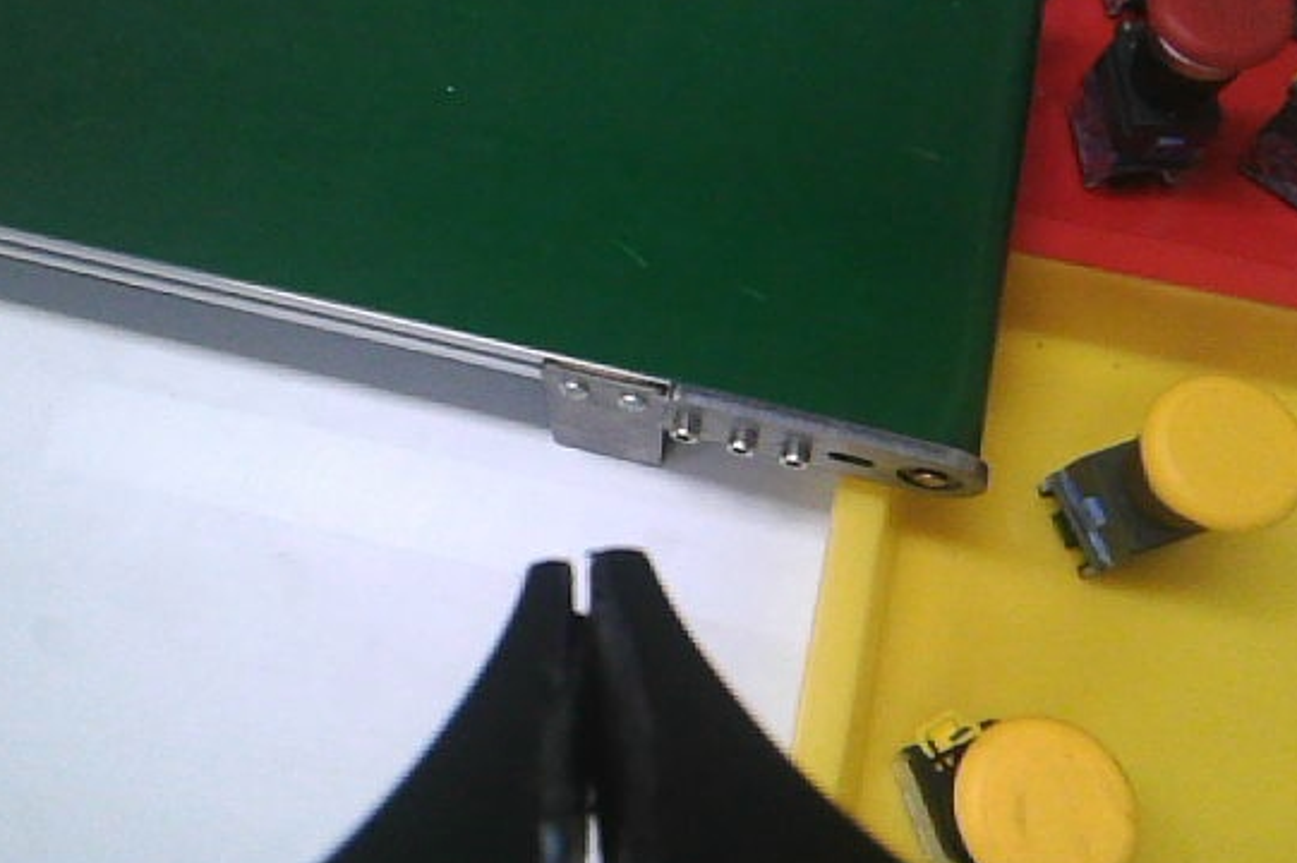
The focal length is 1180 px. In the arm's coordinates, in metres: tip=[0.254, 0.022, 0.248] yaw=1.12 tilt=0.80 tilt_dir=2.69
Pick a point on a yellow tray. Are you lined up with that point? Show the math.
Yellow tray: pixel (1161, 717)
Going straight down, the gripper lands at: (613, 799)
Offset right in the picture ≈ 0.152 m
Offset up in the picture ≈ 0.018 m
Picture right, in the arm's axes = (cos(yaw), sin(yaw)) = (cos(1.12), sin(1.12)) = (0.436, 0.900)
Picture up, in the arm's axes = (-sin(yaw), cos(yaw)) = (-0.900, 0.436)
Move = offset right · picture right + offset up · picture up = 0.152 · (0.436, 0.900) + 0.018 · (-0.900, 0.436) = (0.050, 0.145) m
Goal = tip + move = (0.254, 0.022) + (0.050, 0.145) = (0.304, 0.167) m
Distance to move = √(0.050² + 0.145²) = 0.153 m
Lined up (within 0.02 m)? 0.153 ≥ 0.02, so no
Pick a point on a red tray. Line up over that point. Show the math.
Red tray: pixel (1065, 176)
Going straight down, the gripper lands at: (613, 799)
Offset right in the picture ≈ 0.154 m
Offset up in the picture ≈ 0.186 m
Picture right, in the arm's axes = (cos(yaw), sin(yaw)) = (cos(1.12), sin(1.12)) = (0.436, 0.900)
Picture up, in the arm's axes = (-sin(yaw), cos(yaw)) = (-0.900, 0.436)
Move = offset right · picture right + offset up · picture up = 0.154 · (0.436, 0.900) + 0.186 · (-0.900, 0.436) = (-0.100, 0.220) m
Goal = tip + move = (0.254, 0.022) + (-0.100, 0.220) = (0.154, 0.242) m
Distance to move = √((-0.100)² + 0.220²) = 0.242 m
Already lined up (within 0.02 m)? 0.242 ≥ 0.02, so no
